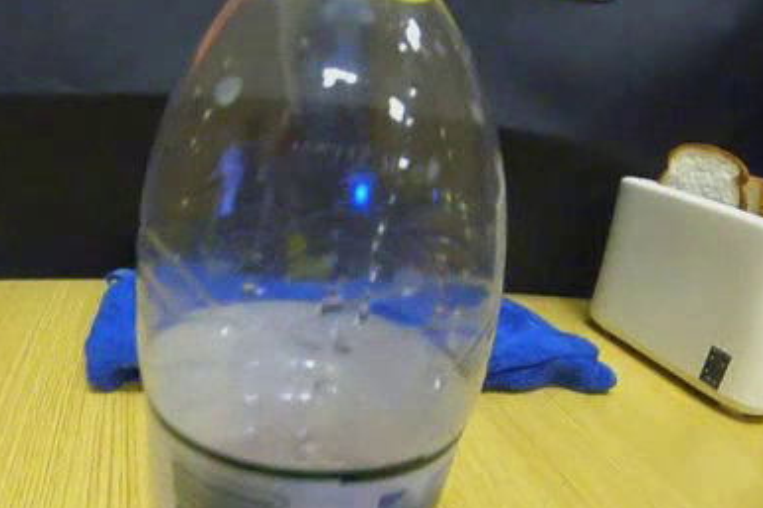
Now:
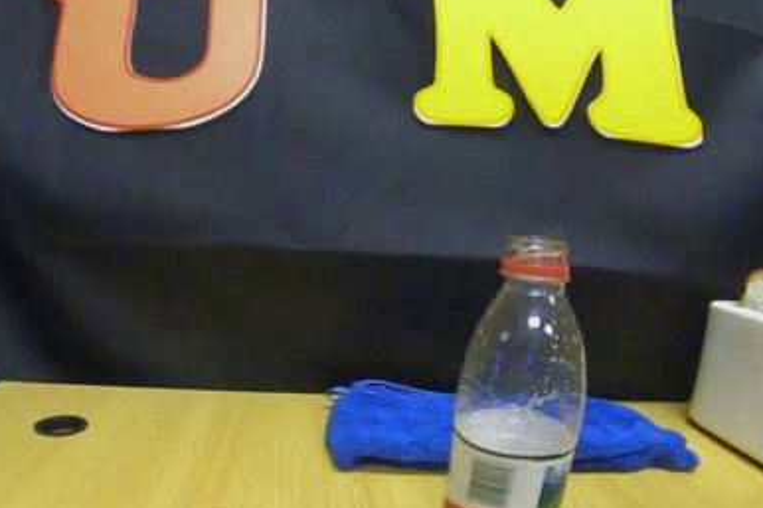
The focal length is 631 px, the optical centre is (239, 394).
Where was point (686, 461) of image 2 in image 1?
[600, 379]
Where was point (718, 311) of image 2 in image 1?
[633, 188]
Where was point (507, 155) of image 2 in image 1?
out of view
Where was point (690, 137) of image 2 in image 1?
out of view
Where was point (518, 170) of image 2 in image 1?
hidden
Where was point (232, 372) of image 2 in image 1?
out of view
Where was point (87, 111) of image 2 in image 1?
out of view
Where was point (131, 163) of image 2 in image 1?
out of view
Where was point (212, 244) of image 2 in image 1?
out of view
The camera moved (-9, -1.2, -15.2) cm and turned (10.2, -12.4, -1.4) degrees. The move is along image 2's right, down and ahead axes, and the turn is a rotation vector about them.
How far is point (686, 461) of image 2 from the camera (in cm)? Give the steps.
Match in image 1: (600, 379)
Lens distortion: too large to triangulate
Estimated depth ≈ 44.8 cm
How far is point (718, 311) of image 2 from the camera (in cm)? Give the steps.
Match in image 1: (633, 188)
Lens distortion: too large to triangulate
Estimated depth ≈ 50.8 cm
